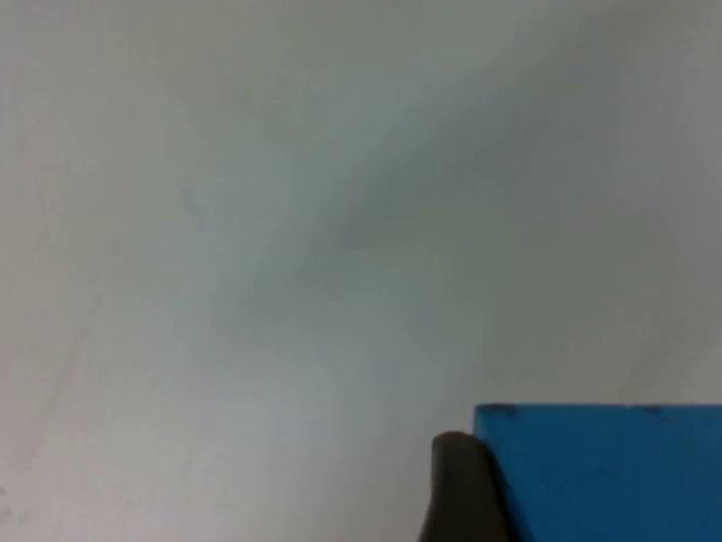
est. distance pixel (97, 183) to the blue block at (619, 473): 0.174 m
depth of the blue block at (619, 473): 0.091 m
pixel (57, 72) distance to camera: 0.210 m
estimated 3D distance, pixel (93, 19) to pixel (57, 72): 0.019 m
